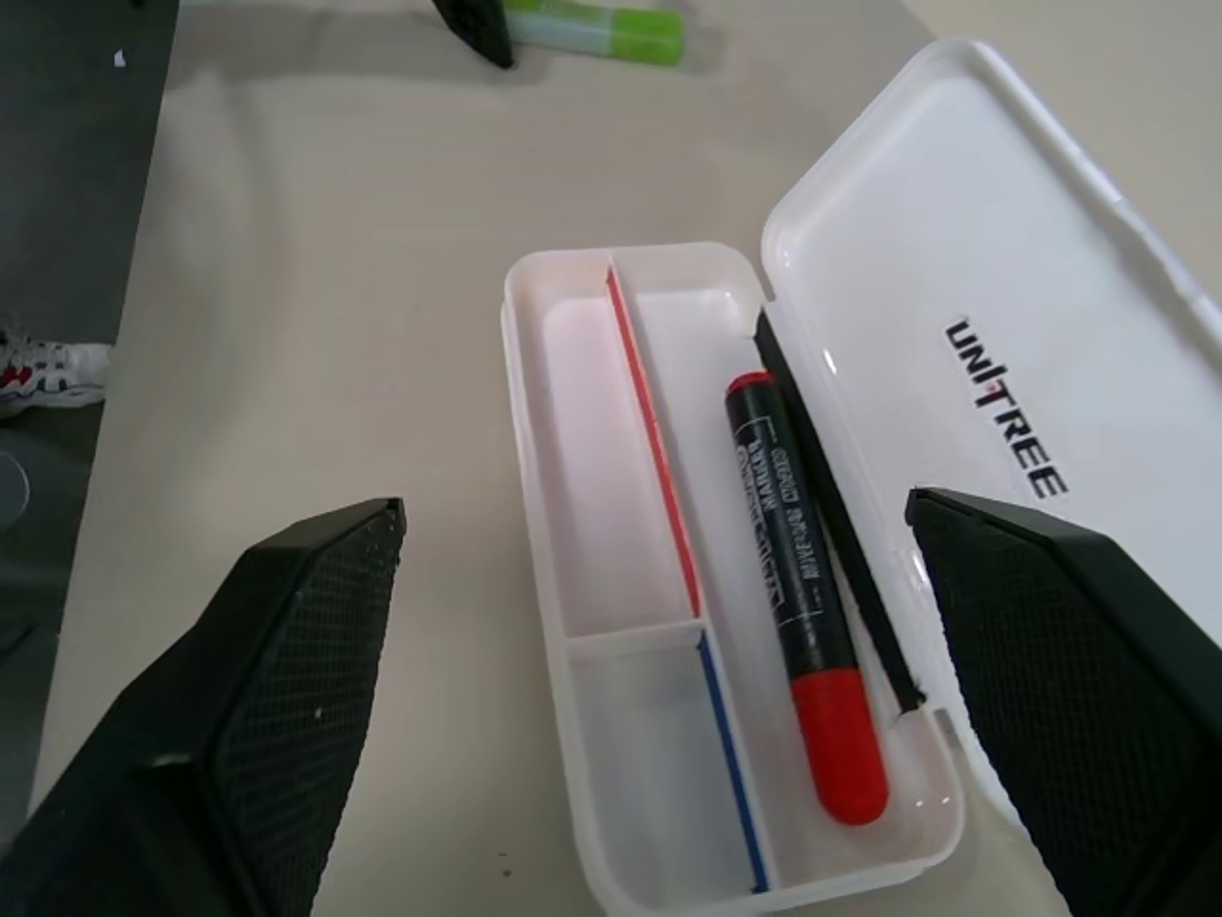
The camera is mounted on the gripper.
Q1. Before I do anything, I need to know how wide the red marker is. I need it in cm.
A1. 1.7 cm

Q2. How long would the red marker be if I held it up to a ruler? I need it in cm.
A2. 12.3 cm

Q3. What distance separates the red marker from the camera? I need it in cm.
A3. 19.3 cm

